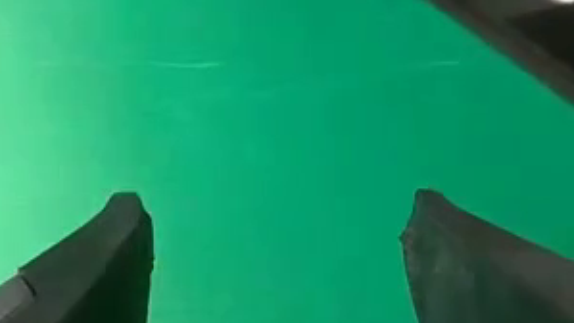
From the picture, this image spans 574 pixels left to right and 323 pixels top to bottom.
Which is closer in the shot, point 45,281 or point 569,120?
point 45,281

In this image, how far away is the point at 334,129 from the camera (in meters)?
0.300

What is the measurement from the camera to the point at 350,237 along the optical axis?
0.258 meters

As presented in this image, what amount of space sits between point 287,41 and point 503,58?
118mm

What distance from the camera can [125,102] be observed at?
300 mm

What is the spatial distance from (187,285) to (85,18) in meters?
0.188

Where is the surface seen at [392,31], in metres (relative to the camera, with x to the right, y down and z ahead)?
(0.059, -0.074, 0.360)

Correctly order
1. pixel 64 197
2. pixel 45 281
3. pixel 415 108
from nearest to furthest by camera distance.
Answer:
pixel 45 281 < pixel 64 197 < pixel 415 108

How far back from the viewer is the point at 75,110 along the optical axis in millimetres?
292

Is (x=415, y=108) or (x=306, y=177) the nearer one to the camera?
(x=306, y=177)

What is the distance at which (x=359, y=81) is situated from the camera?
32.5 centimetres

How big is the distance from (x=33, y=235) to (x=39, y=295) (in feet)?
0.625

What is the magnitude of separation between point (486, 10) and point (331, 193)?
0.181 metres

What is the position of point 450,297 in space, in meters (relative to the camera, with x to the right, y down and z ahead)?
(0.023, 0.019, 0.093)

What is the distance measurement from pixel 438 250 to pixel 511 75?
267 mm

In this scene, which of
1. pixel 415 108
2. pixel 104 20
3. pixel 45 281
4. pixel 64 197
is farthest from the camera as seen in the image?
pixel 104 20

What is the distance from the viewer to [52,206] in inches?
9.94

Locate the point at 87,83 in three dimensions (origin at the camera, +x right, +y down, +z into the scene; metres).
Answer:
(-0.102, -0.040, 0.306)

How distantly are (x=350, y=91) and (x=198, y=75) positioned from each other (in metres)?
0.078

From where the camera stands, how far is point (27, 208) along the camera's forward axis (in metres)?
0.250

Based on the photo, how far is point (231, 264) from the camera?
0.243 meters

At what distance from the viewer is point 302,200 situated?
10.55 inches
